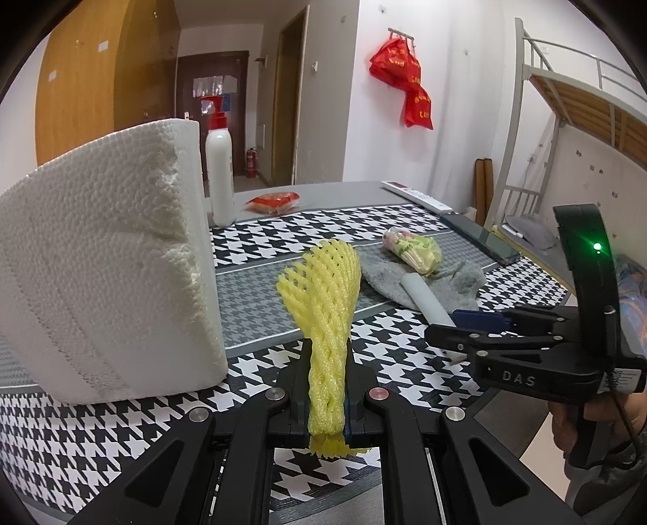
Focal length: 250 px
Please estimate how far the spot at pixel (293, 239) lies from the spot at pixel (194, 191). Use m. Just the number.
0.20
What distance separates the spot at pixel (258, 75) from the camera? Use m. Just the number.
2.55
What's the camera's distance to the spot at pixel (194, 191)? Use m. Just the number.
0.13
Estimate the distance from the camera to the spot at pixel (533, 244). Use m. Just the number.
1.08
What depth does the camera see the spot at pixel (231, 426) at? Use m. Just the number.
0.07
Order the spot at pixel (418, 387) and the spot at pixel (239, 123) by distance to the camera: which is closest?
spot at pixel (418, 387)
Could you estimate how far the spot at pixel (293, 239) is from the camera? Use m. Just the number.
0.33
